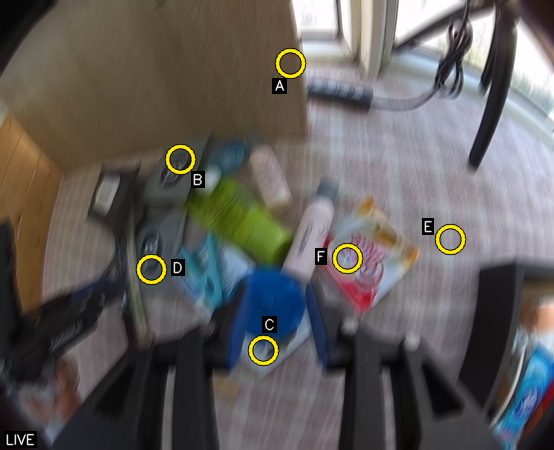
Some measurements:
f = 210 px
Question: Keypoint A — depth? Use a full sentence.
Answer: From the viewpoint of this photo, keypoint A is 0.108 meters away.

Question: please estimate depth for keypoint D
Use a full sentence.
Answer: Keypoint D lies at roughly 0.168 meters from the camera.

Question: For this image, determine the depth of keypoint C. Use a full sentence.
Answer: From the viewpoint of this photo, keypoint C is 0.137 meters away.

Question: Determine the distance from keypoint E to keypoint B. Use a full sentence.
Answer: A straight line from keypoint E to keypoint B would be 0.247 meters long.

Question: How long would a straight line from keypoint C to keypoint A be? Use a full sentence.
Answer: The actual distance between keypoint C and keypoint A is close to 0.198 meters.

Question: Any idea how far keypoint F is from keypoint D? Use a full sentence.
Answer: Keypoint D lies at a distance from keypoint F of about 0.166 meters.

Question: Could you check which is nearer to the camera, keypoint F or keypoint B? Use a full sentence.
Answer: Out of keypoint F and keypoint B, closest to the camera is keypoint F.

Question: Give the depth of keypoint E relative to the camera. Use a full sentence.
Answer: The z-distance from the camera to keypoint E is 0.127 meters.

